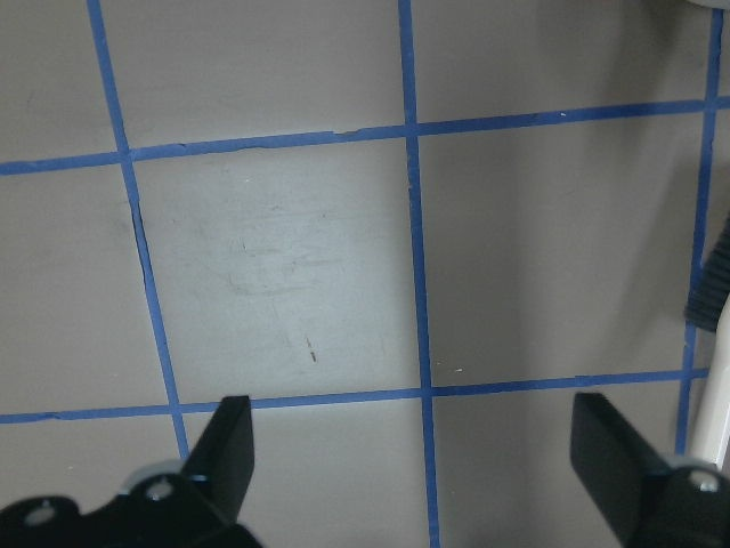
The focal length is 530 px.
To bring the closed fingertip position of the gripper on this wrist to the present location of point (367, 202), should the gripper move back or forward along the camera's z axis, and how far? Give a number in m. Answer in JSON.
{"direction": "forward", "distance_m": 0.290}

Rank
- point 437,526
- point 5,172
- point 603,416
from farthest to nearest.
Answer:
point 437,526, point 5,172, point 603,416

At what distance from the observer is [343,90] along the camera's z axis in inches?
16.73

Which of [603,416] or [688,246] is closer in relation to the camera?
[603,416]

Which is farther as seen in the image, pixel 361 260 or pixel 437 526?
pixel 437 526

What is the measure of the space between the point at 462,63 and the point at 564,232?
0.535ft

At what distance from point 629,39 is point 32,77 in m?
0.472

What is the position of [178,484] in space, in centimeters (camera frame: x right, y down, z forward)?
(-3.7, 4.0, 10.0)

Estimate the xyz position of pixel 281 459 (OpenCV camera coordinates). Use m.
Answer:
(-0.090, 0.181, 0.517)

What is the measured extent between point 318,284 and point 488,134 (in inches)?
7.52

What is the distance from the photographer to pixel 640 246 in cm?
45.6

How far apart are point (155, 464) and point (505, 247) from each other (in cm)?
39.2

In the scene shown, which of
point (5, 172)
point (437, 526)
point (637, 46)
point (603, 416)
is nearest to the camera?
point (603, 416)

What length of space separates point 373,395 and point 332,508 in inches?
5.21

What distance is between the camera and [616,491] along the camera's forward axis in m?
0.117

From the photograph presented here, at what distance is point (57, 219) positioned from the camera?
45.6 centimetres

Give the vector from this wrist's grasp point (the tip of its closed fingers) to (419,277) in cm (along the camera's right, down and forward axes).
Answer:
(2.8, -3.4, 30.7)

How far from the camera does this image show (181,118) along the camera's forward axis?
43.2cm

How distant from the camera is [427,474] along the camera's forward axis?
0.520 m

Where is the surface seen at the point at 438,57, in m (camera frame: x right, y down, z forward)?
(0.050, -0.168, 0.417)

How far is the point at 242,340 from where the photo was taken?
484 millimetres

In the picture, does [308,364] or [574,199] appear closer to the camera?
[574,199]

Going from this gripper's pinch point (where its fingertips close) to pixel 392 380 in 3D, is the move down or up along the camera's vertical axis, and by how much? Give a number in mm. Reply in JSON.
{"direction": "down", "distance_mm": 61}

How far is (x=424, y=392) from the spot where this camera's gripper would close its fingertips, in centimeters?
34.7

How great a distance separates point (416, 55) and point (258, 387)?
0.321 metres

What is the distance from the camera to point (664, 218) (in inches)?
17.69

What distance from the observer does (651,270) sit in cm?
46.2
